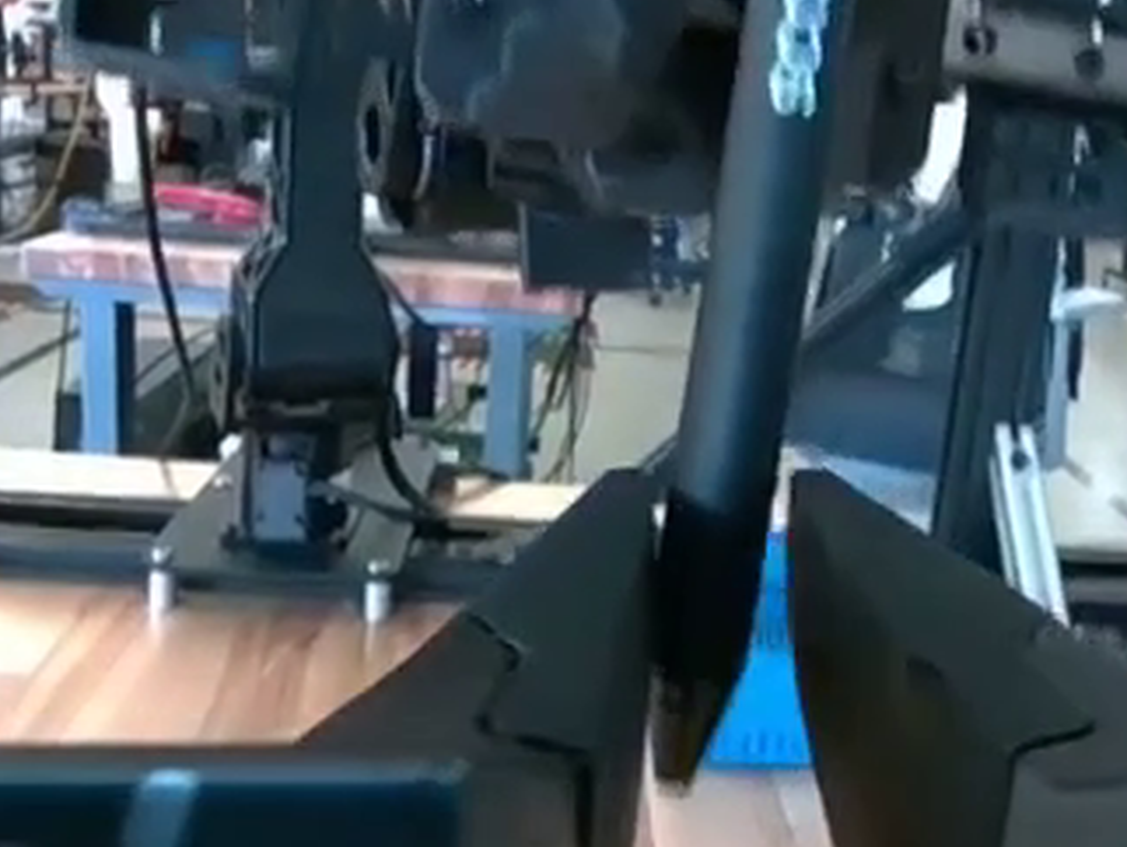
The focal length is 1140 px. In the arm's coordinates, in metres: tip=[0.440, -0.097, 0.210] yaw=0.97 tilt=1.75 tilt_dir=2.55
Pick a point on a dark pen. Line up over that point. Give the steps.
Dark pen: at (743, 355)
Where the gripper would land: (738, 528)
Gap right in the image ≈ -0.002 m
Gap up in the image ≈ -0.008 m (measured parallel to the ground, though from here the point appears above the landing spot)
Image right, in the arm's axes = (cos(yaw), sin(yaw)) = (cos(0.97), sin(0.97)) = (0.565, 0.825)
Image up, in the arm's axes = (-sin(yaw), cos(yaw)) = (-0.825, 0.565)
Move = gap right × image right + gap up × image up = -0.002 × (0.565, 0.825) + (-0.008) × (-0.825, 0.565) = (0.005, -0.006) m
New position = tip + move = (0.440, -0.097) + (0.005, -0.006) = (0.445, -0.103) m
Distance to move = √(0.005² + (-0.006)²) = 0.008 m
Lined up to begin with (within 0.02 m)? 0.008 < 0.02, so yes
